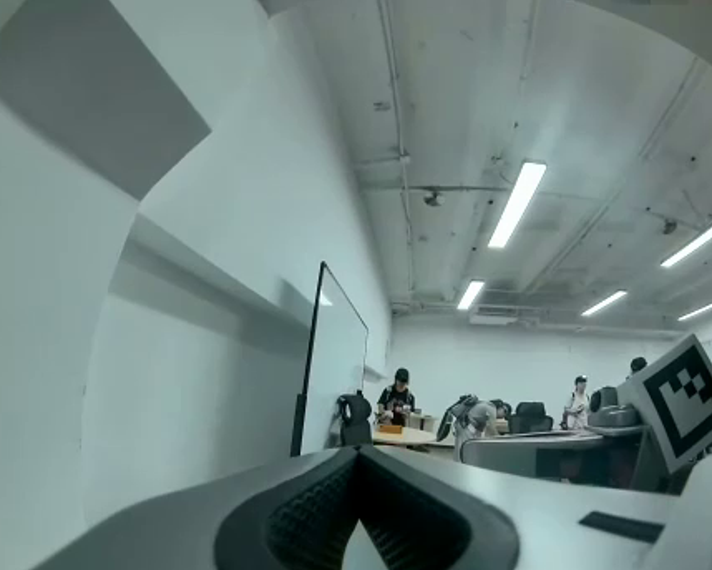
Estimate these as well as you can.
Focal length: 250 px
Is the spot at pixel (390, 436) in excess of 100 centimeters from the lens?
yes
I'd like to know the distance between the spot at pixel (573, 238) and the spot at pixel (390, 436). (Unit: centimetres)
379 centimeters
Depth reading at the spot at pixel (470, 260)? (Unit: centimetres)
404 centimeters
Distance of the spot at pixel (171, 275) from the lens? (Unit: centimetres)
67 centimeters
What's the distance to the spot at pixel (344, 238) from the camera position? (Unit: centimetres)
203 centimeters
